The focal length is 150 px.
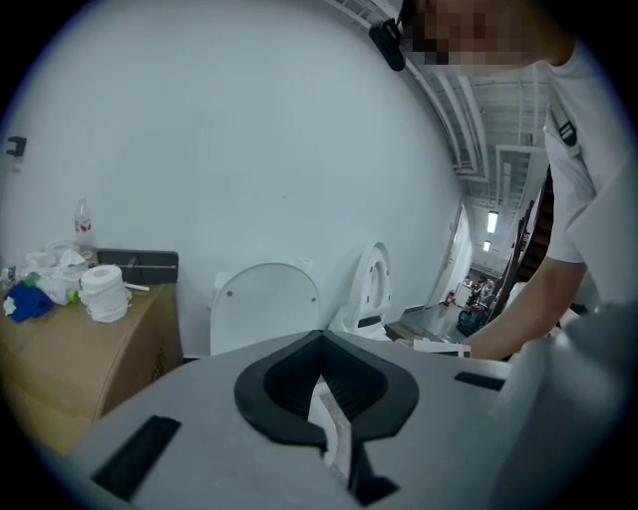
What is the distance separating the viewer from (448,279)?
2.699 meters

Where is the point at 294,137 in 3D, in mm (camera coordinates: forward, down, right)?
(579, -537, -114)

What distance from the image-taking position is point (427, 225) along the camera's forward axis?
1453 millimetres

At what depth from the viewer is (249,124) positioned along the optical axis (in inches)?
18.49

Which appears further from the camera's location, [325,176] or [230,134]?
[325,176]

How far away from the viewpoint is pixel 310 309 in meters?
0.520

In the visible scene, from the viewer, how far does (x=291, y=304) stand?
0.474m

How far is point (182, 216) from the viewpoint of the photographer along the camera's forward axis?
45.9 centimetres

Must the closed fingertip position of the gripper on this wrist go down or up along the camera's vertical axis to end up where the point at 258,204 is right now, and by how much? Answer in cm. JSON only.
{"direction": "up", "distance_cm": 27.1}

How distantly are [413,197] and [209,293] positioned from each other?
160.8cm

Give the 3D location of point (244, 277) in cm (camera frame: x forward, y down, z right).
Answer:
(38.2, 6.0, -20.3)

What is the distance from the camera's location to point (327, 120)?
61.7cm

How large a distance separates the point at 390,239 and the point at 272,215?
3.016 ft

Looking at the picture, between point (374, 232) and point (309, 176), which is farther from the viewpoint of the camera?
point (374, 232)

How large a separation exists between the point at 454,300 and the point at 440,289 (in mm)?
2154

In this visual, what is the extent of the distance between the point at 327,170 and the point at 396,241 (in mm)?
837

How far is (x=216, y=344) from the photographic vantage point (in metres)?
0.359

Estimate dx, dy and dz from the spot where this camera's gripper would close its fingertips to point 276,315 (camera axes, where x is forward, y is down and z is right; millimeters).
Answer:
(342, 138, -145)

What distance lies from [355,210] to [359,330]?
0.723 meters

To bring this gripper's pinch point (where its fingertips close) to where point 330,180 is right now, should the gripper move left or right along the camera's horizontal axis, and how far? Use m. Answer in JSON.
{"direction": "right", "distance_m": 0.048}

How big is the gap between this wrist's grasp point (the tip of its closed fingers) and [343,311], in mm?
904

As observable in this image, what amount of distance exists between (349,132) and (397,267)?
3.812ft

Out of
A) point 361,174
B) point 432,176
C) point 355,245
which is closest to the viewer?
point 361,174

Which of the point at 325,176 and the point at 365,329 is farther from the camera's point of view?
the point at 365,329

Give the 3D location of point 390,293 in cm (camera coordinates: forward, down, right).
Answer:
(100.8, 27.4, 50.8)

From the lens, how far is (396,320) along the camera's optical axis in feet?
5.654

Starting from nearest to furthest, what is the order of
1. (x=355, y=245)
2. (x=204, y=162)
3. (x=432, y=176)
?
(x=204, y=162), (x=355, y=245), (x=432, y=176)
